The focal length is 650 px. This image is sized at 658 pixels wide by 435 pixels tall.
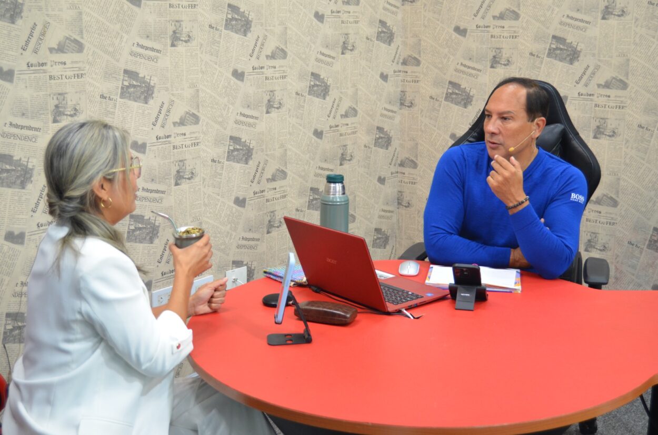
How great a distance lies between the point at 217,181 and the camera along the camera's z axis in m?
2.96

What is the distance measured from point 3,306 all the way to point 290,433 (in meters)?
1.27

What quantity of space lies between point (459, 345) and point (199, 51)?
179cm

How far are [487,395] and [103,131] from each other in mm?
1038

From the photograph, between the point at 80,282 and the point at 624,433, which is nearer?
the point at 80,282

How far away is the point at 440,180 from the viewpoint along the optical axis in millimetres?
2488

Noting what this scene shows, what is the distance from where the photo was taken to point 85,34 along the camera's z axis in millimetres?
2381

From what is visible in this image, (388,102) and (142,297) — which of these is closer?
(142,297)

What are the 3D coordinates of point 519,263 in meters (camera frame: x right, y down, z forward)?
(0.65, 0.16, 2.23)

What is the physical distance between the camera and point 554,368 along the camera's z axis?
57.4 inches

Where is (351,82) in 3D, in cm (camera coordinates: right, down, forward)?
(13, -74, 359)

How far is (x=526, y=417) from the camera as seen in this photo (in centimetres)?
126

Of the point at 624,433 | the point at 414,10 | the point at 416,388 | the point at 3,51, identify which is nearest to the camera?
the point at 416,388

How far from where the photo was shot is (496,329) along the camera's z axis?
168 cm

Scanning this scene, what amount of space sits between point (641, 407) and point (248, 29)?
2402 millimetres

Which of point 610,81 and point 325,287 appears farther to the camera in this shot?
point 610,81

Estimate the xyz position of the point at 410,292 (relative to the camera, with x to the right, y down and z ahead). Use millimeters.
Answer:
(241, 223, 1929)

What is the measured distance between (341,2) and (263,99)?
0.77 meters

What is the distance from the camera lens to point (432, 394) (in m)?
1.35

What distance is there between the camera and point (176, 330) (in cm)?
150

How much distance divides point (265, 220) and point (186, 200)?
491 mm

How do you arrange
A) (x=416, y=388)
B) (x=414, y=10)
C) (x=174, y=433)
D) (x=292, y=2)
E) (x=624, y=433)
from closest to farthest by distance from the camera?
(x=416, y=388) < (x=174, y=433) < (x=624, y=433) < (x=292, y=2) < (x=414, y=10)

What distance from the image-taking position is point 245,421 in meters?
1.69
